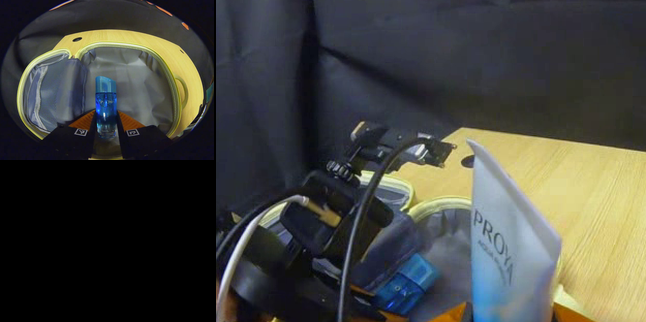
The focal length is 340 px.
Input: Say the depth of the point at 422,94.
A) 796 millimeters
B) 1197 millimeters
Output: A) 796 millimeters
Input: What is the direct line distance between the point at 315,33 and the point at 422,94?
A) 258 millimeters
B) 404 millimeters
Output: B) 404 millimeters
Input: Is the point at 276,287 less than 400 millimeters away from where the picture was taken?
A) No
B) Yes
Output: B) Yes
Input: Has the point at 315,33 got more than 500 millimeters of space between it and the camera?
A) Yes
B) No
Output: A) Yes
